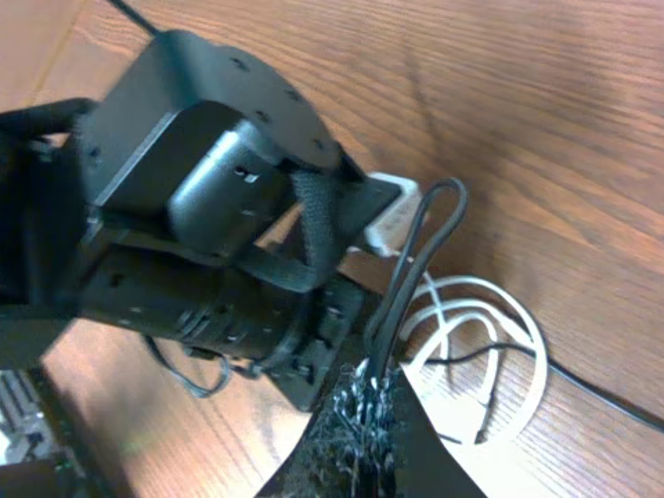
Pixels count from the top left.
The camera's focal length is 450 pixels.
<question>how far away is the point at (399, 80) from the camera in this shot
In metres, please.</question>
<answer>0.367 m from the camera.</answer>
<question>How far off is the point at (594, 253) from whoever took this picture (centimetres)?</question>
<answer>I'd estimate 25.9 cm.</answer>
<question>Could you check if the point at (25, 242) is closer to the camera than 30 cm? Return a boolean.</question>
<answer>True</answer>
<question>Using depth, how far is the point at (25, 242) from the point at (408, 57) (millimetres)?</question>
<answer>approx 313 mm</answer>
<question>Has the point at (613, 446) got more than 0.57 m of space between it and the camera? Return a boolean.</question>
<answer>False</answer>
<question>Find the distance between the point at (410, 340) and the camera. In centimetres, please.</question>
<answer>Maybe 30.9 cm.</answer>
